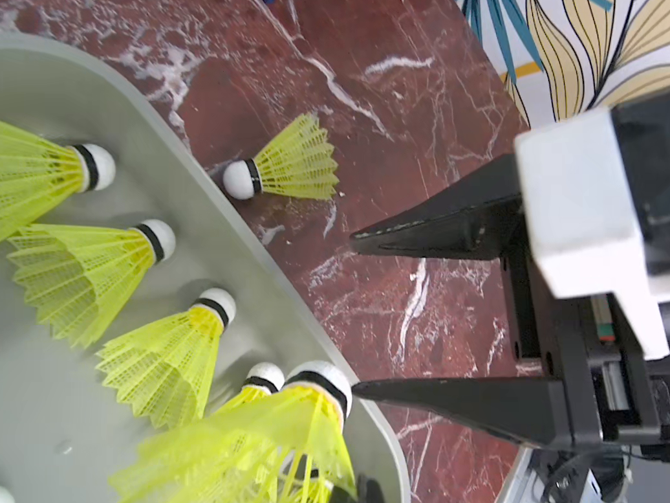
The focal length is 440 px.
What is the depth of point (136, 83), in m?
0.31
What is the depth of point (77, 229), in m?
0.22
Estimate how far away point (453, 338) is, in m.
0.43
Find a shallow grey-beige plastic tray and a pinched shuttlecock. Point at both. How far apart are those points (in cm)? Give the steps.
Shallow grey-beige plastic tray: pixel (21, 421), depth ≈ 22.3 cm
Pinched shuttlecock: pixel (111, 254), depth ≈ 22.8 cm
Gap in the image plane ≈ 9.2 cm
Depth gap = 22.8 − 22.3 = 0.5 cm
Distance = √(gap in the image plane² + depth gap²) = √(9.2² + 0.5²) = 9.2 cm
